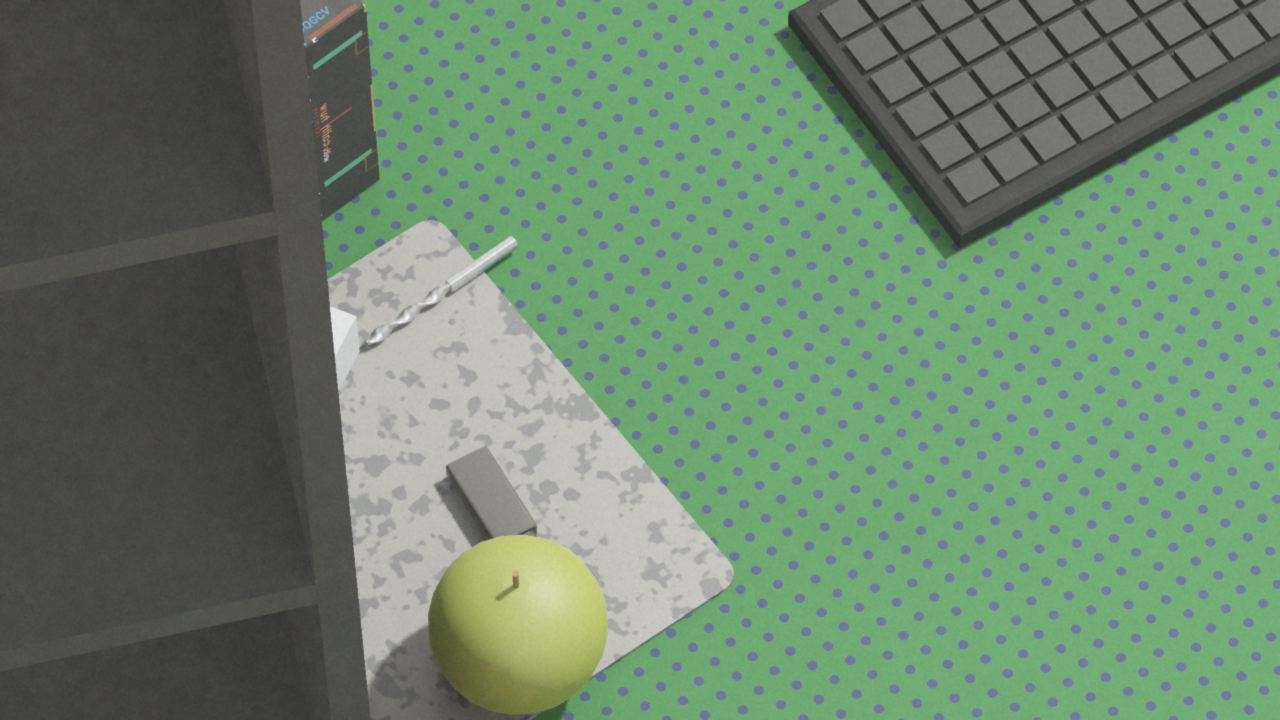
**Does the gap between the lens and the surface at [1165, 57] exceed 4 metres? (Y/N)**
N

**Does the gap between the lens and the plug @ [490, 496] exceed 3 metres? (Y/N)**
N

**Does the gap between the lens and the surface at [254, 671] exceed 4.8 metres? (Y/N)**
N

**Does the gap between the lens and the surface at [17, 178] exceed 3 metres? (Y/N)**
N

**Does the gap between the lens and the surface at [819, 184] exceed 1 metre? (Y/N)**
Y

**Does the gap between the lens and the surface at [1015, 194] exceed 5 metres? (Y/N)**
N

